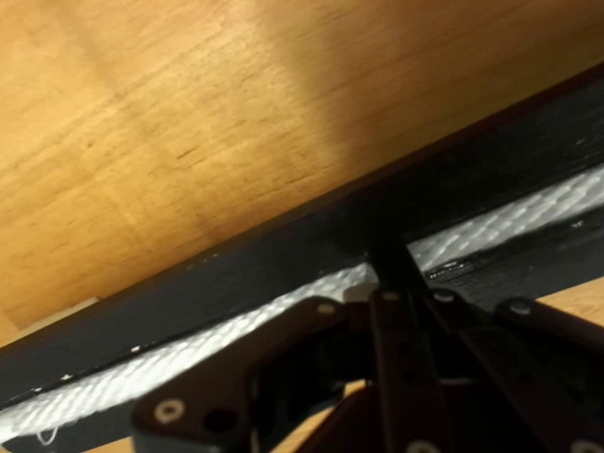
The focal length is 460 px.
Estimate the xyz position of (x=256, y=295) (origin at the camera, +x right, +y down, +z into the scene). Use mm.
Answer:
(-18, 27, 183)

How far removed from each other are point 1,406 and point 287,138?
0.20m

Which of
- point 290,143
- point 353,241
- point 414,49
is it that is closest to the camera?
point 353,241

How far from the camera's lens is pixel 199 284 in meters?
0.18

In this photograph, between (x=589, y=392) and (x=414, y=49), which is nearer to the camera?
(x=589, y=392)

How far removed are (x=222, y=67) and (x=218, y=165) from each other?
46mm

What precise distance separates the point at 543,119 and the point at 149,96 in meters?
0.16

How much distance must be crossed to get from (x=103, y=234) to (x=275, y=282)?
0.12 meters

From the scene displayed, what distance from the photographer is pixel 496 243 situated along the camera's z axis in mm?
161

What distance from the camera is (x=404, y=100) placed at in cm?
19.8

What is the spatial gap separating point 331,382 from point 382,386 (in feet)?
0.13

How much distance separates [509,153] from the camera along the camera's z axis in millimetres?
146

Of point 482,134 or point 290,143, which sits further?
point 290,143

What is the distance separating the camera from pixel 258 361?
9.9 cm

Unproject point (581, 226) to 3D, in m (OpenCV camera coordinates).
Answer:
(0.095, 0.000, 0.155)

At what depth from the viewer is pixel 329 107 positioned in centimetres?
20.3

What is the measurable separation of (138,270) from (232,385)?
0.18m

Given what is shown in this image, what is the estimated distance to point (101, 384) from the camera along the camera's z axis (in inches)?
8.33

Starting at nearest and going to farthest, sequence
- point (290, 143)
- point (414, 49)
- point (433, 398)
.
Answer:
point (433, 398)
point (414, 49)
point (290, 143)

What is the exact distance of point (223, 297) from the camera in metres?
0.18

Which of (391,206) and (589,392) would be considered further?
(391,206)

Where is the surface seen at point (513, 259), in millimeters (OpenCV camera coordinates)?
(76, 12, 164)

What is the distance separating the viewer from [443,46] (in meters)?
0.19
